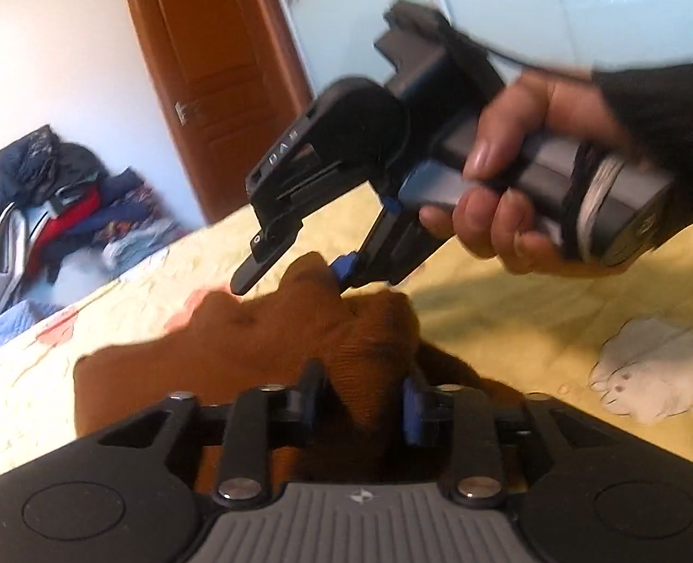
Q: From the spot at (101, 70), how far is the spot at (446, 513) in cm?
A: Approx. 270.7 centimeters.
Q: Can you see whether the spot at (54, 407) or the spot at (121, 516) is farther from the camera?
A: The spot at (54, 407).
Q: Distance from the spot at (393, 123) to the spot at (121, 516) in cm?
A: Approx. 17.4 centimeters.
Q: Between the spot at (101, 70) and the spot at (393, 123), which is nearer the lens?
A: The spot at (393, 123).
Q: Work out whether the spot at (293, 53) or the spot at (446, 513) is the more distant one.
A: The spot at (293, 53).
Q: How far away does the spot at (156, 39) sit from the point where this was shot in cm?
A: Approx. 202.4 centimeters.
